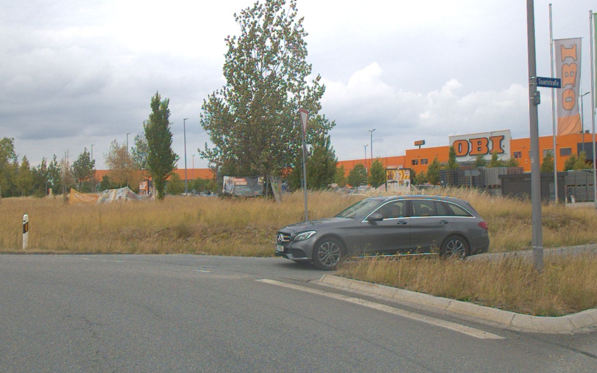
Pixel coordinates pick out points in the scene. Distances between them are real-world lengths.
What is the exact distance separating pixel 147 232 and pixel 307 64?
15.7m

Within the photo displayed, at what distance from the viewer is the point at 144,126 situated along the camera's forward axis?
4649cm

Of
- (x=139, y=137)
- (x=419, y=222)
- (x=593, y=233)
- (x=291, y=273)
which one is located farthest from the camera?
(x=139, y=137)

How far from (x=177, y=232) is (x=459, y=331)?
14.6 meters

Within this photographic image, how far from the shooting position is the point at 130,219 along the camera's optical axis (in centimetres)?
2220

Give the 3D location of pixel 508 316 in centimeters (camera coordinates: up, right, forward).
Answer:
(-141, 239, 764)

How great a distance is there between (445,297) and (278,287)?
2.74m

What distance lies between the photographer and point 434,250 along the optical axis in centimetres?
1135

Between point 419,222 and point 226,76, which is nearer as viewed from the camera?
point 419,222

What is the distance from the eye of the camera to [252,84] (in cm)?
3431

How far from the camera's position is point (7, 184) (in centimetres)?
5254

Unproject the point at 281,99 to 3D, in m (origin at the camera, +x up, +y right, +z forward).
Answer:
(4.52, -0.94, 36.12)

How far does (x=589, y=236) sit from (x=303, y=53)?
17.1m

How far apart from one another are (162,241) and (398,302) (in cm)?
950

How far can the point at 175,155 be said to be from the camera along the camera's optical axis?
40.4 metres

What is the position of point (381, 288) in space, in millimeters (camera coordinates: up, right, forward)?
(-1424, 1217, 9763)

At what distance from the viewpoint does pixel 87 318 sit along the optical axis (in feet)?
25.8

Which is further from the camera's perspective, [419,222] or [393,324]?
[419,222]

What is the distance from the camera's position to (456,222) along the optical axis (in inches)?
556

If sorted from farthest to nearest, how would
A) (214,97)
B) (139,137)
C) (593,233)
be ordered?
(139,137) > (214,97) > (593,233)

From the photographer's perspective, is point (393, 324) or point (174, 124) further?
point (174, 124)

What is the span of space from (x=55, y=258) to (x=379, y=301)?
959 cm

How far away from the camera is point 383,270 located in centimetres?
1053
